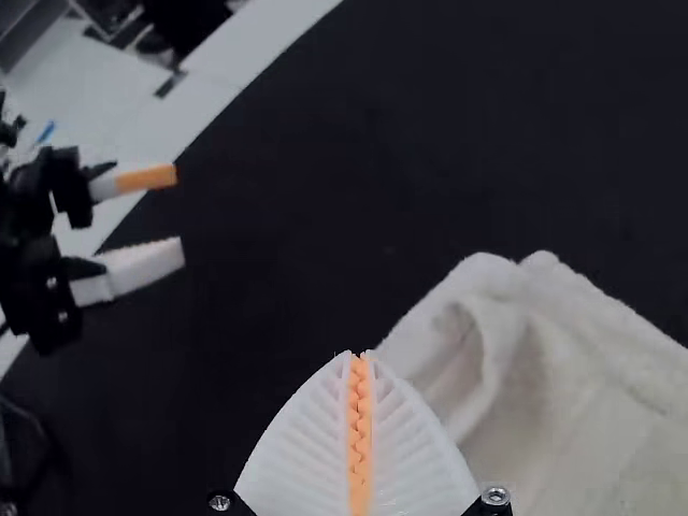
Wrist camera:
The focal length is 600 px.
what's the real distance the point at (518,420) to the point at (201,133)
(Unit: millimeters) Leave out the unit. Answer: 420
what depth is the point at (576,366) at
(Unit: millimeters) Leave out the unit. Answer: 216
So how far away from us is the point at (201,133) in this picture (millimeters)? Leave out the unit. Answer: 531
